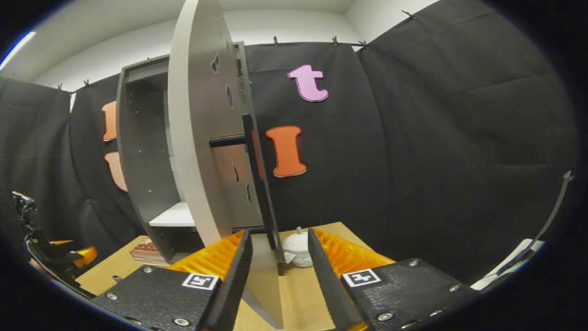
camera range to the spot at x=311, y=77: 108.2 centimeters
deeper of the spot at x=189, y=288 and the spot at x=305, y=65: the spot at x=305, y=65
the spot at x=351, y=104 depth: 111.8 centimeters
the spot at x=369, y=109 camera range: 113.1 centimeters
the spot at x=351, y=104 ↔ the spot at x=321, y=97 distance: 18.3 centimeters
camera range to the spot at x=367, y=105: 112.8 centimeters
